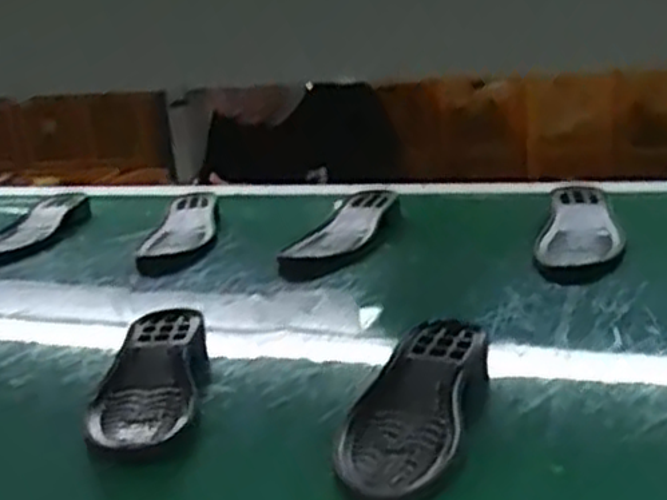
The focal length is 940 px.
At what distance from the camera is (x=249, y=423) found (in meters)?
0.647

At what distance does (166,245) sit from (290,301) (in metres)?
0.245

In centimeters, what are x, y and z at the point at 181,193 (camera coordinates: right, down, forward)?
(-20.0, -7.5, 123.2)

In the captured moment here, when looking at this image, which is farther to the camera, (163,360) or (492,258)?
(492,258)

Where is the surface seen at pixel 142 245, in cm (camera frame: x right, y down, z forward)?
(-22.3, -0.5, 109.1)

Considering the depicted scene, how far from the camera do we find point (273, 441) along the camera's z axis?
2.035 feet

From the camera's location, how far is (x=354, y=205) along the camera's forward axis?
43.96 inches

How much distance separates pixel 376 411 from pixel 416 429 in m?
0.036

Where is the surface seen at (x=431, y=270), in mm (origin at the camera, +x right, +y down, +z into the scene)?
(106, 22, 1024)

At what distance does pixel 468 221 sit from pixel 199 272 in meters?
0.303

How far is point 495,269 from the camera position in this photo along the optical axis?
3.391 ft

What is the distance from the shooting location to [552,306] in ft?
2.638

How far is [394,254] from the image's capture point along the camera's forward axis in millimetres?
1005

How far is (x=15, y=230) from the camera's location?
126.1 cm

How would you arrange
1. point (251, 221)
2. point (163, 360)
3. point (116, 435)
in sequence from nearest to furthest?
1. point (116, 435)
2. point (163, 360)
3. point (251, 221)

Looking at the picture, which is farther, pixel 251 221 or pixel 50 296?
pixel 50 296

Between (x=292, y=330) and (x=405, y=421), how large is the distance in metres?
0.733

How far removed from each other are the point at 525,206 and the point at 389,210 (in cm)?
15.4

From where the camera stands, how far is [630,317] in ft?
2.491

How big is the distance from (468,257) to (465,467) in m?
0.496

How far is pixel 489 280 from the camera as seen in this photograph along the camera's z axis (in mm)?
1031

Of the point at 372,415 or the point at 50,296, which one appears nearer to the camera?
the point at 372,415

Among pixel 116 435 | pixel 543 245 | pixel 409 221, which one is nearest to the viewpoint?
pixel 116 435
